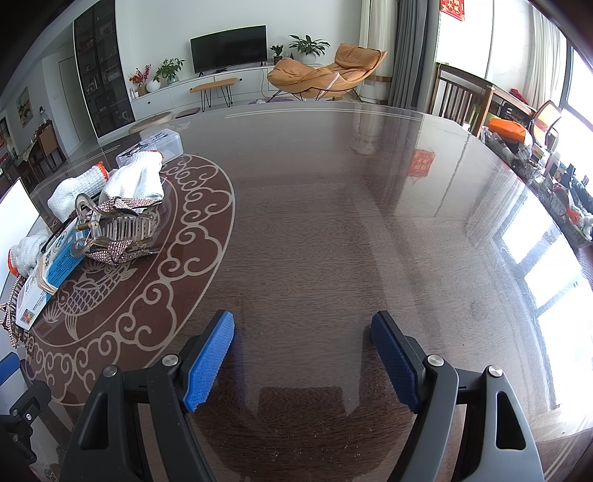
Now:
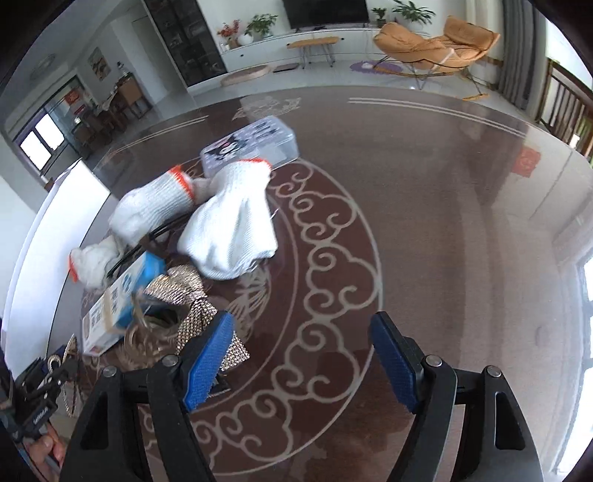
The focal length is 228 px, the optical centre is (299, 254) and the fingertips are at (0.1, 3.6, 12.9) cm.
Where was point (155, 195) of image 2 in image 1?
[84, 179]
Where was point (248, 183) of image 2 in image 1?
[146, 159]
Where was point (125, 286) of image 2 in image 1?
[57, 245]
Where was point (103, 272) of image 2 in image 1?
[38, 249]
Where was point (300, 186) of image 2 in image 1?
[183, 166]
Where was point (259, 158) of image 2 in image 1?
[155, 150]
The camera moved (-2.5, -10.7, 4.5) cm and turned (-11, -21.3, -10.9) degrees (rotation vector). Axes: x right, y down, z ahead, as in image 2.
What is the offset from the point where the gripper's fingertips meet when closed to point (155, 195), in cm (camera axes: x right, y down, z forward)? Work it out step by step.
Same point in image 1: (84, 179)
Lens distortion: too large to triangulate
Depth ≈ 16.6 cm
Right of the camera ≈ -12.7 cm
Down from the camera ≈ -5.2 cm
From the fingertips = (right, down, depth) - fingertips = (-12.7, -5.2, 16.6) - (0.1, 3.6, 12.9) = (-12.8, -8.8, 3.7) cm
Between the fingers? no
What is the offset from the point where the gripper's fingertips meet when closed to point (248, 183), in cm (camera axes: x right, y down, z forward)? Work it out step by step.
Same point in image 1: (146, 159)
Lens distortion: too large to triangulate
Depth ≈ 15.6 cm
Right of the camera ≈ -3.7 cm
Down from the camera ≈ -5.1 cm
From the fingertips = (right, down, depth) - fingertips = (-3.7, -5.1, 15.6) - (0.1, 3.6, 12.9) = (-3.8, -8.7, 2.7) cm
Between the fingers? no
